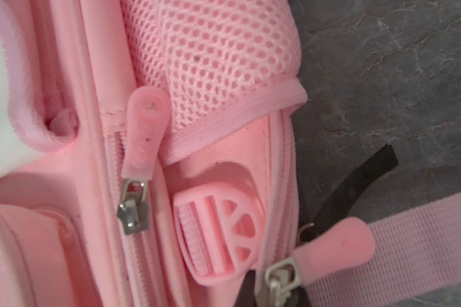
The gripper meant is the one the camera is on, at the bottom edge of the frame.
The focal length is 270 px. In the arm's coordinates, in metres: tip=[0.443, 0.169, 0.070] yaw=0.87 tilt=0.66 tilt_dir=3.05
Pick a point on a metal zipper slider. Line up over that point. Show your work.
Metal zipper slider: at (276, 289)
Where the gripper would land: (312, 241)
Gap right in the picture: about 0.008 m (measured parallel to the ground, though from here the point appears left of the landing spot)
Gap up in the picture: about 0.007 m (measured parallel to the ground, though from here the point appears below the landing spot)
Picture right, in the arm's axes = (cos(yaw), sin(yaw)) = (cos(0.87), sin(0.87)) = (0.645, 0.764)
Picture up, in the arm's axes = (-sin(yaw), cos(yaw)) = (-0.764, 0.645)
Move = gap right * picture right + gap up * picture up = 0.008 * (0.645, 0.764) + 0.007 * (-0.764, 0.645) = (0.000, 0.011) m
New position = tip + move = (0.443, 0.169) + (0.000, 0.011) = (0.443, 0.180) m
Distance to move = sqrt(0.000^2 + 0.011^2) = 0.011 m
Lined up already (within 0.02 m)? 0.011 < 0.02, so yes
